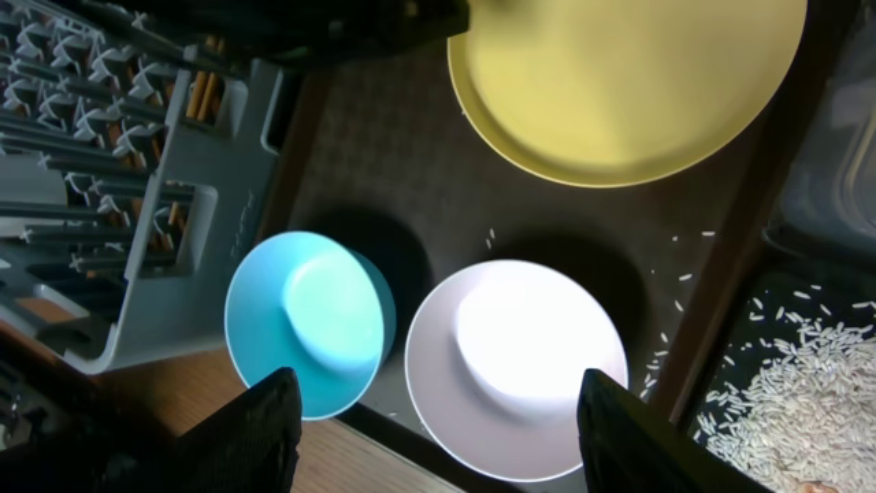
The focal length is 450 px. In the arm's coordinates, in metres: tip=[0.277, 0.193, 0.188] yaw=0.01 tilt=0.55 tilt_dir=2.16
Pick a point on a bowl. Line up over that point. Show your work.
Bowl: at (512, 329)
Going straight down, the gripper lands at: (532, 309)
Gap right in the picture ~ -0.012 m
Gap up in the picture ~ -0.012 m
Picture right, in the arm's axes = (cos(yaw), sin(yaw)) = (cos(0.01), sin(0.01)) = (1.000, 0.010)
Picture up, in the arm's axes = (-sin(yaw), cos(yaw)) = (-0.010, 1.000)
Move = gap right * picture right + gap up * picture up = -0.012 * (1.000, 0.010) + (-0.012) * (-0.010, 1.000) = (-0.012, -0.012) m
Target = tip + move = (0.277, 0.193) + (-0.012, -0.012) = (0.265, 0.181) m
Distance to move = sqrt((-0.012)**2 + (-0.012)**2) = 0.017 m
Already lined up (within 0.02 m)? 0.017 < 0.02, so yes
